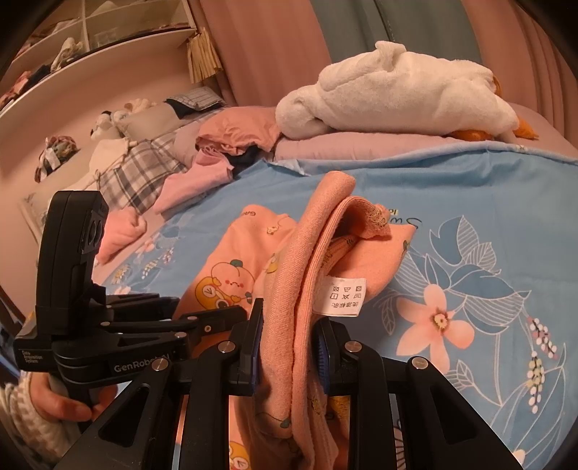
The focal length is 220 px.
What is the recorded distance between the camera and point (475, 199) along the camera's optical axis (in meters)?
0.256

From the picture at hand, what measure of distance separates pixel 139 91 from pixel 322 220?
1673 millimetres

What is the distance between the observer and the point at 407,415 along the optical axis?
0.051 m

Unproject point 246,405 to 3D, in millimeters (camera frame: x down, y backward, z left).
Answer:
(66, -76, 18)

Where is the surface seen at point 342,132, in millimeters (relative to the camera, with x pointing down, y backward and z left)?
(-275, -470, -126)

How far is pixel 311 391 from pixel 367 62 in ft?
1.601

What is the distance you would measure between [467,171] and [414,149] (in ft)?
0.352

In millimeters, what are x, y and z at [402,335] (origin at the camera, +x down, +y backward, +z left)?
(75, -166, -98)

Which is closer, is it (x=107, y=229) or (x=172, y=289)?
(x=172, y=289)

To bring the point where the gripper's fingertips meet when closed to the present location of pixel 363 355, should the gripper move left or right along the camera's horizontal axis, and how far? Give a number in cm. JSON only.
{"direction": "right", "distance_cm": 2.6}

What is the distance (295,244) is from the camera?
0.289ft

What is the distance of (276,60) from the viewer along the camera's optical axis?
0.961 m

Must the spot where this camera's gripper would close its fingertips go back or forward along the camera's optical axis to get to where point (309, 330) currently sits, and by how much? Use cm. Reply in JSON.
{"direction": "back", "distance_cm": 4.7}

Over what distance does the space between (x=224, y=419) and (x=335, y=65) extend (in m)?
0.561

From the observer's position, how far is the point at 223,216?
45.7 centimetres

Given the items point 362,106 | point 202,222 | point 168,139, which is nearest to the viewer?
point 362,106

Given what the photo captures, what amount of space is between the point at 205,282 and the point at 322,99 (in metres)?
0.463

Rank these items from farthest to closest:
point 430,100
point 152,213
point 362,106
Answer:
point 152,213, point 362,106, point 430,100

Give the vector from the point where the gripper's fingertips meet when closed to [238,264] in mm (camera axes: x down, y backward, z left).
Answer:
(-23, -54, 43)

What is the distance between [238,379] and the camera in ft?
0.211

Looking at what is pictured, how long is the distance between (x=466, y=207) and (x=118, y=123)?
1564 millimetres

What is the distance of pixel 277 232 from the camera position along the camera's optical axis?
0.689 ft

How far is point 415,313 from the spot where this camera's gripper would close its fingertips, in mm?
128

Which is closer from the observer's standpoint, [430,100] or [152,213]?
[430,100]

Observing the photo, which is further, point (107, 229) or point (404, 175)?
point (107, 229)

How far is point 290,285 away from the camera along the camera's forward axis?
0.084 m

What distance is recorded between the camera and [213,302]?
0.538 ft
